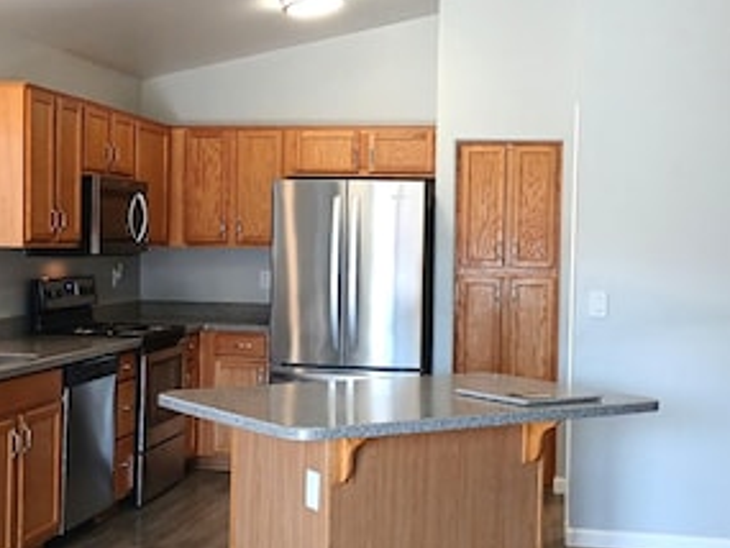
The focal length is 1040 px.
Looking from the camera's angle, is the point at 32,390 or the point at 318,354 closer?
the point at 32,390

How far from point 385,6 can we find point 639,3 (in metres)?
1.95

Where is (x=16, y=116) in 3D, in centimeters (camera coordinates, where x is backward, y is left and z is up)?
(-475, 161, 73)

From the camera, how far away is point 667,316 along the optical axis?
4756 mm

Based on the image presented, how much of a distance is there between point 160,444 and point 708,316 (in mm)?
2896

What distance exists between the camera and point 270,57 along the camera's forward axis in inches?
275

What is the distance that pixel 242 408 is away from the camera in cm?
311

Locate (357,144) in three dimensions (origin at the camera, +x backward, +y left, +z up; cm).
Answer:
(-665, 5, 83)

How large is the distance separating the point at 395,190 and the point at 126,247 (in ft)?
5.20

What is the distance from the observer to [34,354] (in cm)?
450

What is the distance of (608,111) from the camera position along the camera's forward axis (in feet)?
15.8

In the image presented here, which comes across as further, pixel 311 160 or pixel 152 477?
pixel 311 160

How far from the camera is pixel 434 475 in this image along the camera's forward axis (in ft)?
10.7

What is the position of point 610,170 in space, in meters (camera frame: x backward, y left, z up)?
(-4.81, -1.13, 0.48)

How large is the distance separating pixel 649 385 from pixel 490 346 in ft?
4.70

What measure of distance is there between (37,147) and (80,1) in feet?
2.41

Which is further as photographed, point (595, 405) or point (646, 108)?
point (646, 108)

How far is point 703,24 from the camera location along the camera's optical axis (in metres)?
4.70

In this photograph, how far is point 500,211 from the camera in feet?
19.9

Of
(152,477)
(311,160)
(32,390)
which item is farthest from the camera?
(311,160)

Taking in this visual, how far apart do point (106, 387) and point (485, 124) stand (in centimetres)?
263

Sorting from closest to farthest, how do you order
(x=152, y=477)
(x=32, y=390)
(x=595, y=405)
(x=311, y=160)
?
(x=595, y=405) < (x=32, y=390) < (x=152, y=477) < (x=311, y=160)

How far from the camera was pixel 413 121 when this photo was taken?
6.82 metres
